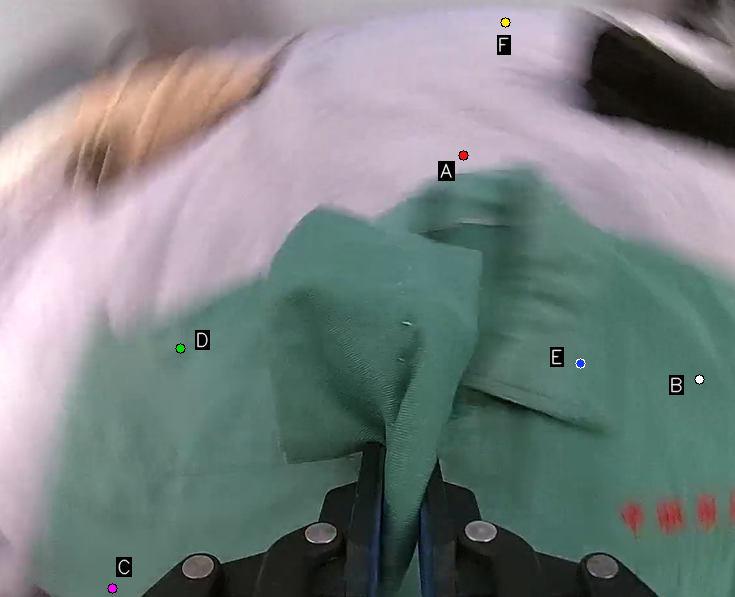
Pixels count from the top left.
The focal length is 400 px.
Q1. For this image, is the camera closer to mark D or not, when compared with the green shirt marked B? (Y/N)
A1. N

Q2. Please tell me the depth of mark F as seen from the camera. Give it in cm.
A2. about 69.5 cm

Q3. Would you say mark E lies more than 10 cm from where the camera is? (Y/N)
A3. Y

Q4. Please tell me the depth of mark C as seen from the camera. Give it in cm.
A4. about 14.2 cm

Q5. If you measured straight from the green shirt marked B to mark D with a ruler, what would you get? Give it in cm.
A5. about 30.0 cm

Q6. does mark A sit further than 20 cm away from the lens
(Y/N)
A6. Y

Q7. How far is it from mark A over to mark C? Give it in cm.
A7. about 38.7 cm

